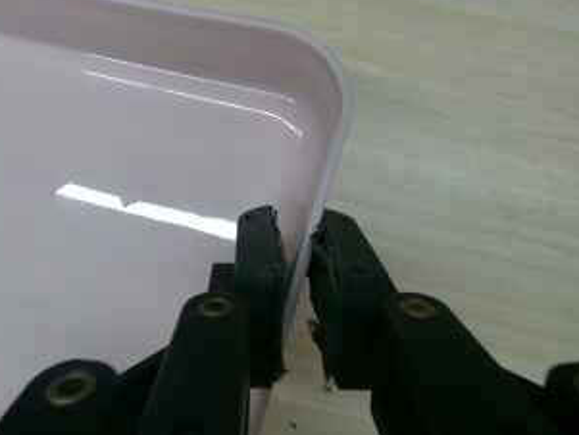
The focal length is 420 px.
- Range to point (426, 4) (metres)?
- approx. 0.222 metres
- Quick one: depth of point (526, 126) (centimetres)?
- approx. 20.7 centimetres
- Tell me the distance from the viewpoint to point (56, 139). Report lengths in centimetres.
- approx. 20.0 centimetres
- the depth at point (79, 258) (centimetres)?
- approx. 19.0 centimetres
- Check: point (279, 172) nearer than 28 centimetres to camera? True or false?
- true
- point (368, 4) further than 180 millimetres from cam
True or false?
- true
